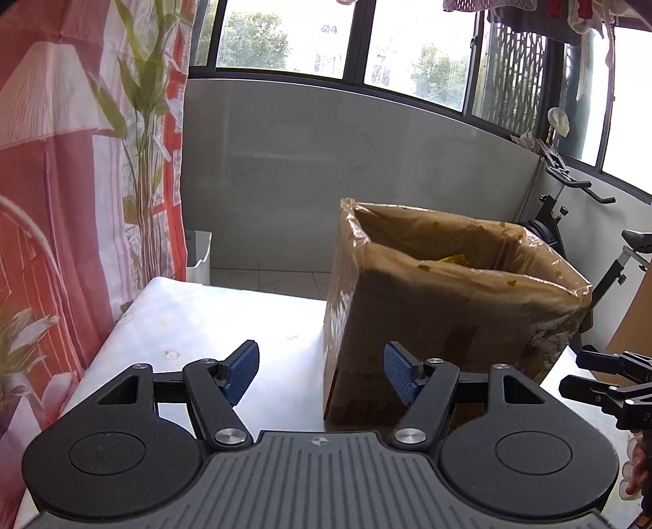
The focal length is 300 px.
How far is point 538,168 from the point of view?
1594 millimetres

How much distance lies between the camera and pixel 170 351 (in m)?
0.40

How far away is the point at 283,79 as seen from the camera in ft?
4.14

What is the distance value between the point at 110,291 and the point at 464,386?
1.799 ft

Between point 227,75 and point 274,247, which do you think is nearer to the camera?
point 227,75

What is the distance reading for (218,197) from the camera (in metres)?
1.41

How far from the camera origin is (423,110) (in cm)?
136.1

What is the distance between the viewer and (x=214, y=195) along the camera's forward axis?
4.599 feet

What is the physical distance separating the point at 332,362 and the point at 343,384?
0.099ft

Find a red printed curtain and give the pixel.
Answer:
(61, 162)

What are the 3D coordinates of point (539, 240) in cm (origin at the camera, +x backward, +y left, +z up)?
(-36.6, -32.6, 5.1)

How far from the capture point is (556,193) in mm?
1291

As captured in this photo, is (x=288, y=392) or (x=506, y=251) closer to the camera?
(x=288, y=392)

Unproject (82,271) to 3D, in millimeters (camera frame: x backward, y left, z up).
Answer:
(-353, 354, 5)

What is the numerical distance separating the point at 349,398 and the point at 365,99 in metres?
1.40

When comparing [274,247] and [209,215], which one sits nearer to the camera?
[209,215]

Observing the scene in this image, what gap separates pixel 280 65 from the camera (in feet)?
4.15

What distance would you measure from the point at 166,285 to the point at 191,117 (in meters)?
1.03
